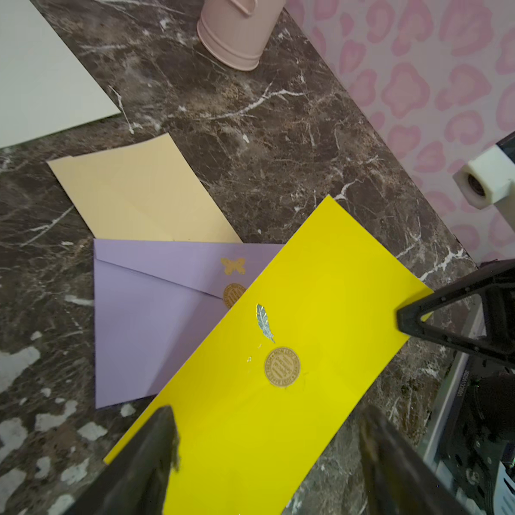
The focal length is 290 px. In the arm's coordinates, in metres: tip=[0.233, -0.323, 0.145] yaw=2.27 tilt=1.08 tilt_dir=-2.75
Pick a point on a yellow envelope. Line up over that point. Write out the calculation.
Yellow envelope: at (265, 392)
Spot straight below the gripper: (169, 428)
Gap right in the image ~ 0.053 m
Gap up in the image ~ 0.019 m
Image right, in the arm's axes = (cos(yaw), sin(yaw)) = (cos(2.27), sin(2.27)) = (-0.644, 0.765)
Image up, in the arm's axes = (-sin(yaw), cos(yaw)) = (-0.765, -0.644)
Move = gap right * image right + gap up * image up = 0.053 * (-0.644, 0.765) + 0.019 * (-0.765, -0.644) = (-0.049, 0.028) m
Goal = tip + move = (0.233, -0.323) + (-0.049, 0.028) = (0.184, -0.295) m
Distance to move = sqrt((-0.049)**2 + 0.028**2) = 0.056 m
Lined up before moving (within 0.02 m)? 0.056 >= 0.02, so no
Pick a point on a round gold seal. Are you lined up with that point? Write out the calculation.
Round gold seal: at (282, 365)
Spot straight below the gripper: (169, 428)
Gap right in the image ~ 0.061 m
Gap up in the image ~ 0.035 m
Image right, in the arm's axes = (cos(yaw), sin(yaw)) = (cos(2.27), sin(2.27)) = (-0.644, 0.765)
Image up, in the arm's axes = (-sin(yaw), cos(yaw)) = (-0.765, -0.644)
Move = gap right * image right + gap up * image up = 0.061 * (-0.644, 0.765) + 0.035 * (-0.765, -0.644) = (-0.066, 0.024) m
Goal = tip + move = (0.233, -0.323) + (-0.066, 0.024) = (0.167, -0.299) m
Distance to move = sqrt((-0.066)**2 + 0.024**2) = 0.070 m
Lined up (within 0.02 m)? 0.070 >= 0.02, so no
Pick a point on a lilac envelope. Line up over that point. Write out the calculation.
Lilac envelope: at (162, 283)
Spot straight below the gripper: (169, 428)
Gap right in the image ~ -0.022 m
Gap up in the image ~ 0.094 m
Image right, in the arm's axes = (cos(yaw), sin(yaw)) = (cos(2.27), sin(2.27)) = (-0.644, 0.765)
Image up, in the arm's axes = (-sin(yaw), cos(yaw)) = (-0.765, -0.644)
Move = gap right * image right + gap up * image up = -0.022 * (-0.644, 0.765) + 0.094 * (-0.765, -0.644) = (-0.058, -0.077) m
Goal = tip + move = (0.233, -0.323) + (-0.058, -0.077) = (0.175, -0.400) m
Distance to move = sqrt((-0.058)**2 + (-0.077)**2) = 0.096 m
Lined up before moving (within 0.02 m)? 0.096 >= 0.02, so no
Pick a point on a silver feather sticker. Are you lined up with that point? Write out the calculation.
Silver feather sticker: at (259, 308)
Spot straight below the gripper: (169, 428)
Gap right in the image ~ 0.038 m
Gap up in the image ~ 0.069 m
Image right, in the arm's axes = (cos(yaw), sin(yaw)) = (cos(2.27), sin(2.27)) = (-0.644, 0.765)
Image up, in the arm's axes = (-sin(yaw), cos(yaw)) = (-0.765, -0.644)
Move = gap right * image right + gap up * image up = 0.038 * (-0.644, 0.765) + 0.069 * (-0.765, -0.644) = (-0.077, -0.015) m
Goal = tip + move = (0.233, -0.323) + (-0.077, -0.015) = (0.156, -0.338) m
Distance to move = sqrt((-0.077)**2 + (-0.015)**2) = 0.078 m
Lined up (within 0.02 m)? 0.078 >= 0.02, so no
